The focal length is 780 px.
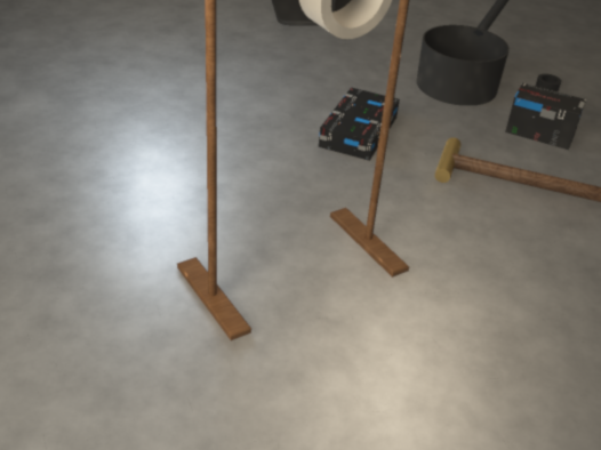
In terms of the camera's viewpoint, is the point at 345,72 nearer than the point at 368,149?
No

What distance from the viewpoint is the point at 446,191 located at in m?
1.29

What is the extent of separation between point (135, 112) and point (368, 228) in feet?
1.75

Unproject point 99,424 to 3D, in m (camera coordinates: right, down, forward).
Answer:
(-0.226, 0.224, 0.875)

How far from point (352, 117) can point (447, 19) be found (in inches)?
24.49

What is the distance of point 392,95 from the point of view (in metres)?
1.00

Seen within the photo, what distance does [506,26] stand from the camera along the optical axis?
1849 mm

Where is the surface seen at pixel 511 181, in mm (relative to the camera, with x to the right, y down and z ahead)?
(356, -74, 1313)

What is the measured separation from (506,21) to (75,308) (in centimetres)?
131.4

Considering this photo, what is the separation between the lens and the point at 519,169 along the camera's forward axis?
4.286ft

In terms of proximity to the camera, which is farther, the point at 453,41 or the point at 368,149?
the point at 453,41

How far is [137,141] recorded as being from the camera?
134.6cm

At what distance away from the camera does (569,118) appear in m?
1.38

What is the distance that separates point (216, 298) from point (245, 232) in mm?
162

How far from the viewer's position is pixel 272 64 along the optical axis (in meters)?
1.61

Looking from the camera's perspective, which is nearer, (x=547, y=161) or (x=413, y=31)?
(x=547, y=161)

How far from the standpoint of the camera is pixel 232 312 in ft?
3.32
